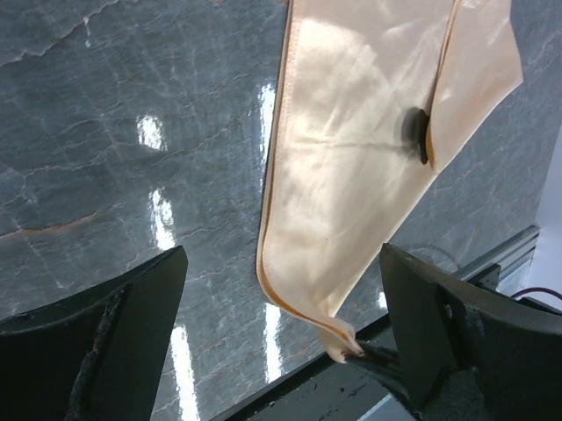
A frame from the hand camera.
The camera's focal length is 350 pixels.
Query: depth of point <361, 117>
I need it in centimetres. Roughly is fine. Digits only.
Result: 28
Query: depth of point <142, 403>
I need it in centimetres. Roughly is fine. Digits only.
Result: 10
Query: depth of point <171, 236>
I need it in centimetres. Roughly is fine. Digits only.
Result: 20
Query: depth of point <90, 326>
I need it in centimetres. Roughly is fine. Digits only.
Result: 8
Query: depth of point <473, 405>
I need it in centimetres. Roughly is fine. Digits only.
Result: 8
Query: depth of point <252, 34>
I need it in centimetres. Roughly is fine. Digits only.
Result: 20
